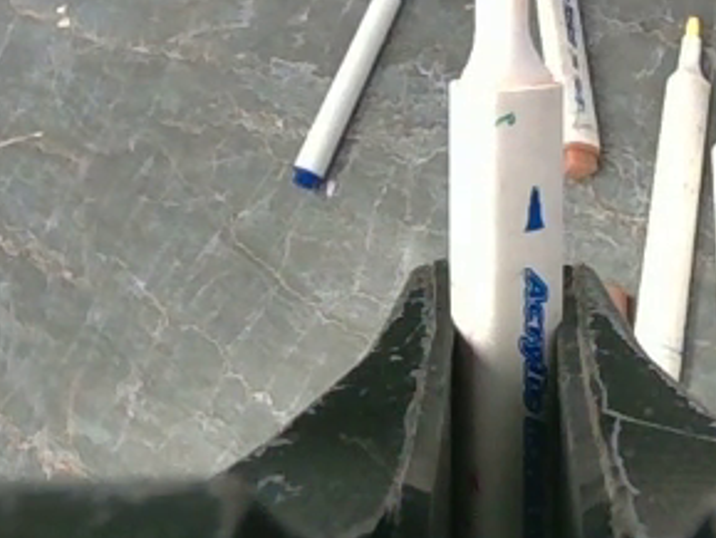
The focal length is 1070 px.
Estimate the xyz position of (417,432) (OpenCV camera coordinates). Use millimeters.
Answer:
(5, 13, 91)

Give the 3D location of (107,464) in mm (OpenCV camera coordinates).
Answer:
(-78, 62, 366)

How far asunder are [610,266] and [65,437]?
0.194 m

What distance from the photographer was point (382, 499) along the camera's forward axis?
7.5 centimetres

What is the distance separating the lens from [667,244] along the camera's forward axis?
0.280 m

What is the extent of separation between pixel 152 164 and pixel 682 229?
20.0 centimetres

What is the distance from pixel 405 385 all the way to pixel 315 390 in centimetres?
23.4

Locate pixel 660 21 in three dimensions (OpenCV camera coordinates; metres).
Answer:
(0.091, -0.074, 0.307)

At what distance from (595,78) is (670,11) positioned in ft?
0.099

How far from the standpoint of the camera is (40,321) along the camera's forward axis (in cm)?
40.2

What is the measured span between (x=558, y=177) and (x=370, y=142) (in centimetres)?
24.0

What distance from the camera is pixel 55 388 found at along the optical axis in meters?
0.388

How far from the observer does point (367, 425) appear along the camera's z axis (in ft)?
0.303

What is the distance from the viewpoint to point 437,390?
10.1 cm

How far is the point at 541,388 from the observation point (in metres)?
0.115

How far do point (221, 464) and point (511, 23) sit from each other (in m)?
0.255

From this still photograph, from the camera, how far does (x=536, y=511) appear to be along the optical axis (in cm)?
11.5

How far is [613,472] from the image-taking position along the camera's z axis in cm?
8.0
